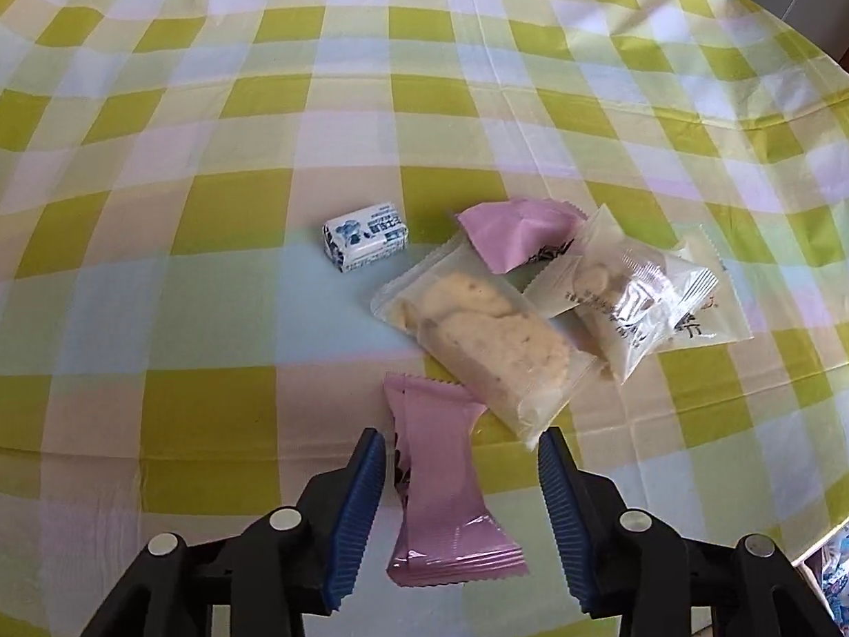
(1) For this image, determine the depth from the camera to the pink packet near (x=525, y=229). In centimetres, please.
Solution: Approximately 17.4 cm.
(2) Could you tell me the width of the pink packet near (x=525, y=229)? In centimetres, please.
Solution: Approximately 2.9 cm.
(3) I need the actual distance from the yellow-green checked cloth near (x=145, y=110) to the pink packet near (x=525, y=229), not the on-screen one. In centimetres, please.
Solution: Approximately 26.9 cm.
